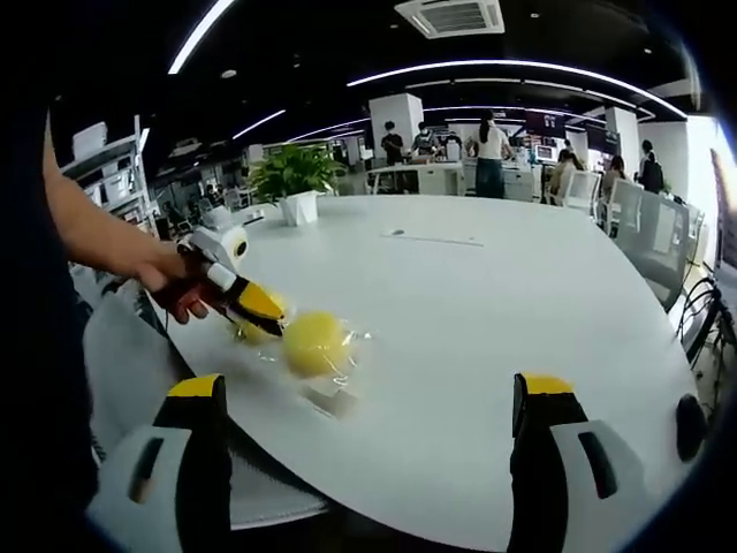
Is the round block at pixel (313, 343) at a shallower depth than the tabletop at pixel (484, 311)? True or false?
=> true
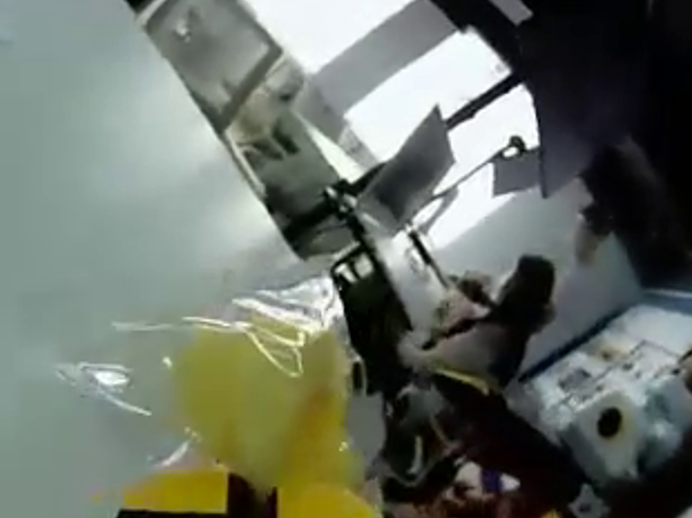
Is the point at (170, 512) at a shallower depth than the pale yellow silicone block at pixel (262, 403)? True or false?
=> true
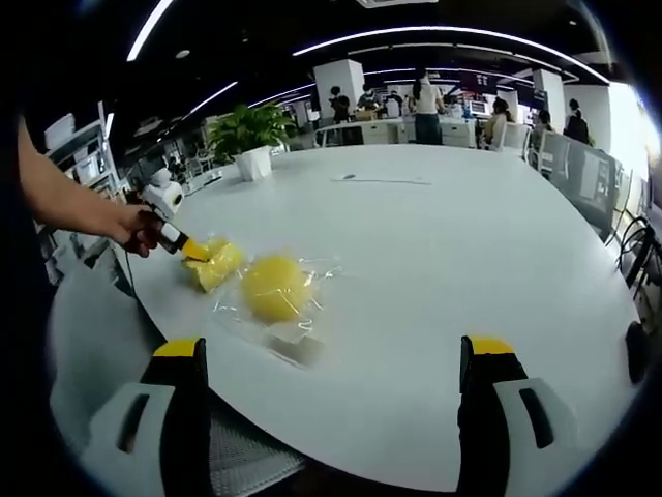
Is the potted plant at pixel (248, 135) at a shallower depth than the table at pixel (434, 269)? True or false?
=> false
